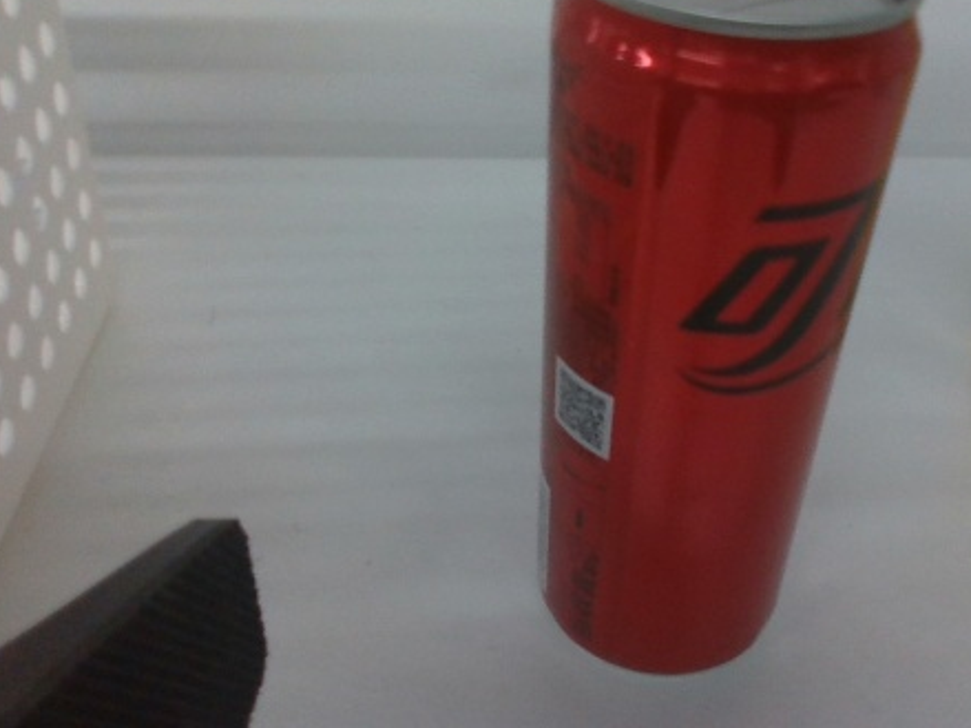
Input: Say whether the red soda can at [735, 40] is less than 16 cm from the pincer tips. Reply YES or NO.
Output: YES
